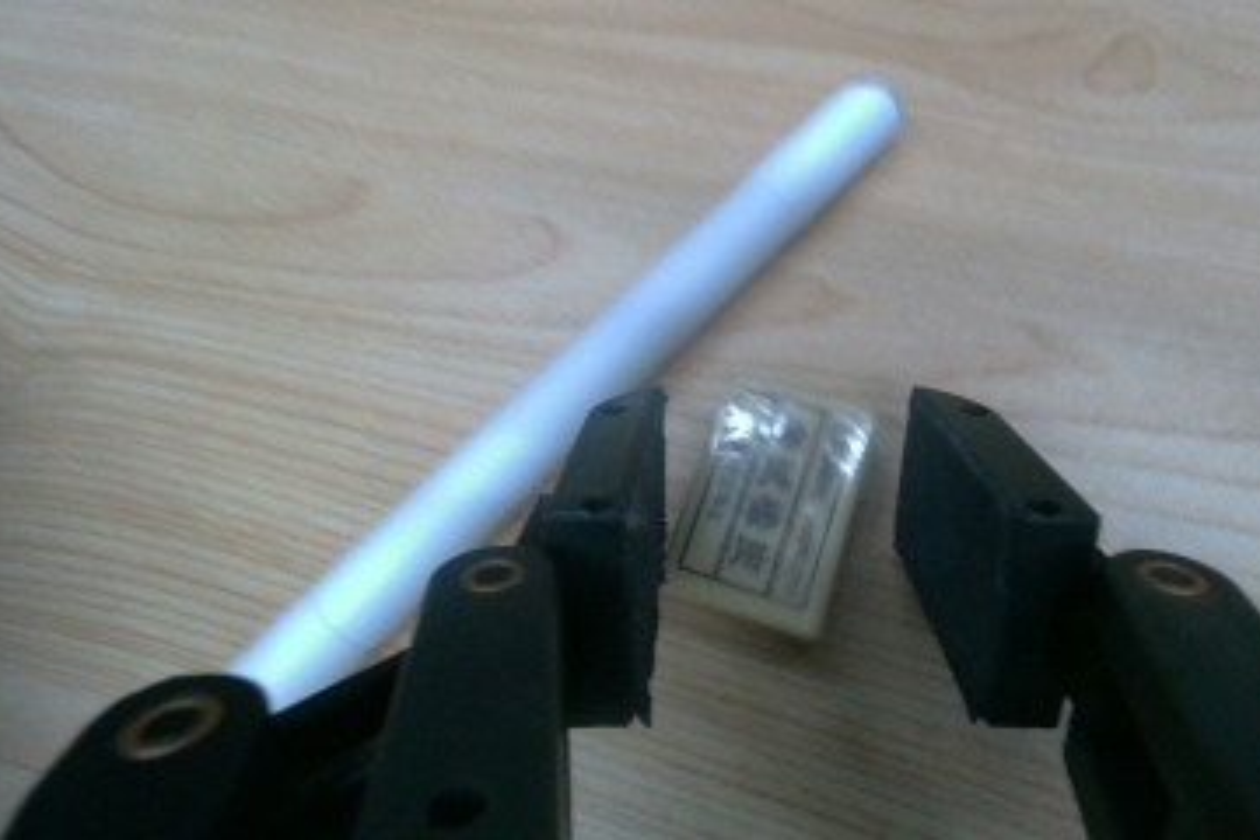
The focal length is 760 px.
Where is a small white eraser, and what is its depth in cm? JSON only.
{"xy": [768, 505], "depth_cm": 10.2}
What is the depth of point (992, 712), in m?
0.075
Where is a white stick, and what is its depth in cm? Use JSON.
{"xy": [351, 610], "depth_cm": 10.6}
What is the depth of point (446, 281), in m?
0.134
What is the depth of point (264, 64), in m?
0.158
